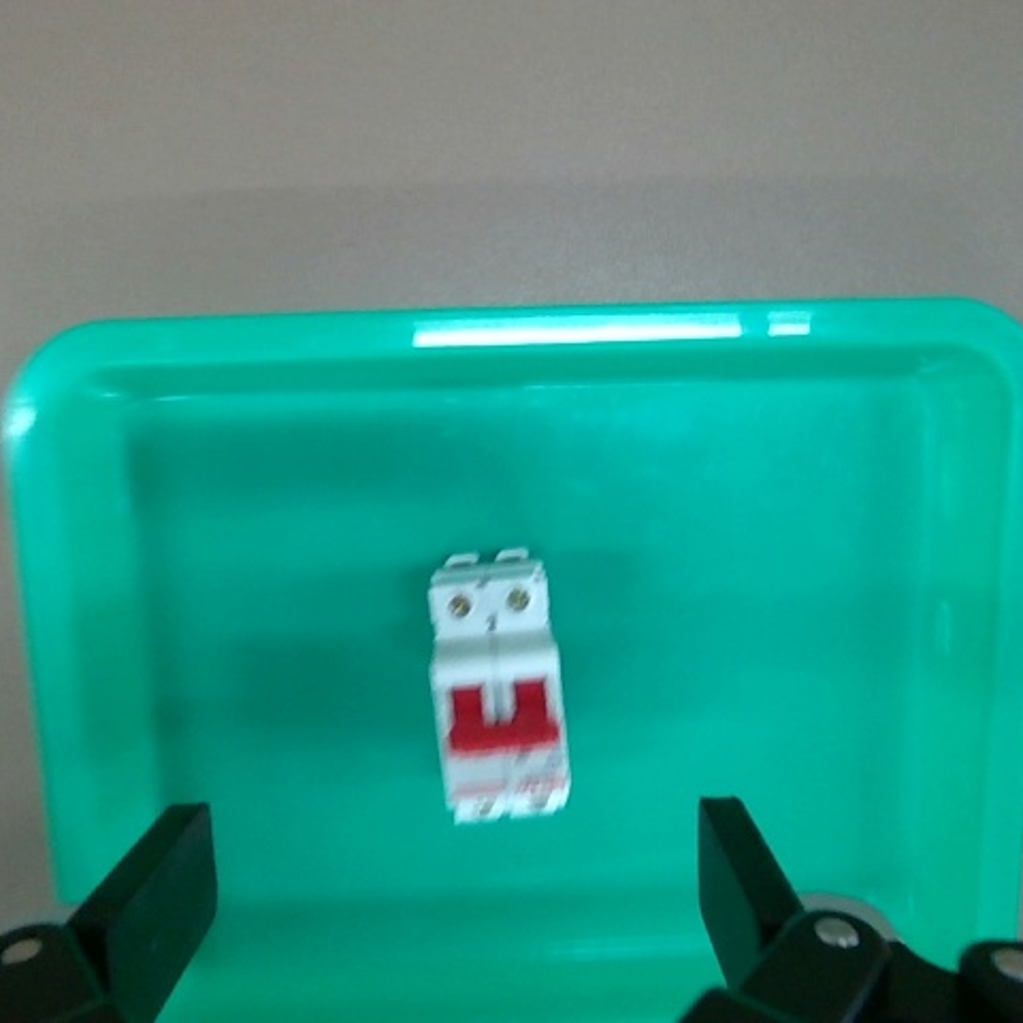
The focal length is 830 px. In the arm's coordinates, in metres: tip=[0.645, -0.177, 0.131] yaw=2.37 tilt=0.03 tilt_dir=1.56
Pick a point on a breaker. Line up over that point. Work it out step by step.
Breaker: pixel (497, 670)
Going straight down, the gripper lands at: (465, 689)
Offset right in the picture ~ 0.010 m
Offset up in the picture ~ 0.006 m
Picture right, in the arm's axes = (cos(yaw), sin(yaw)) = (cos(2.37), sin(2.37)) = (-0.717, 0.697)
Picture up, in the arm's axes = (-sin(yaw), cos(yaw)) = (-0.697, -0.717)
Move = offset right * picture right + offset up * picture up = 0.010 * (-0.717, 0.697) + 0.006 * (-0.697, -0.717) = (-0.011, 0.003) m
Target = tip + move = (0.645, -0.177) + (-0.011, 0.003) = (0.634, -0.174) m
Distance to move = sqrt((-0.011)**2 + 0.003**2) = 0.011 m
Already lined up (within 0.02 m)? 0.011 < 0.02, so yes
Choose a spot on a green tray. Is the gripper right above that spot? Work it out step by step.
Green tray: pixel (776, 501)
Going straight down, the gripper lands at: (465, 689)
Offset right in the picture ~ 0.110 m
Offset up in the picture ~ 0.045 m
Picture right, in the arm's axes = (cos(yaw), sin(yaw)) = (cos(2.37), sin(2.37)) = (-0.717, 0.697)
Picture up, in the arm's axes = (-sin(yaw), cos(yaw)) = (-0.697, -0.717)
Move = offset right * picture right + offset up * picture up = 0.110 * (-0.717, 0.697) + 0.045 * (-0.697, -0.717) = (-0.110, 0.044) m
Target = tip + move = (0.645, -0.177) + (-0.110, 0.044) = (0.535, -0.133) m
Distance to move = sqrt((-0.110)**2 + 0.044**2) = 0.118 m
Lined up (within 0.02 m)? 0.118 >= 0.02, so no
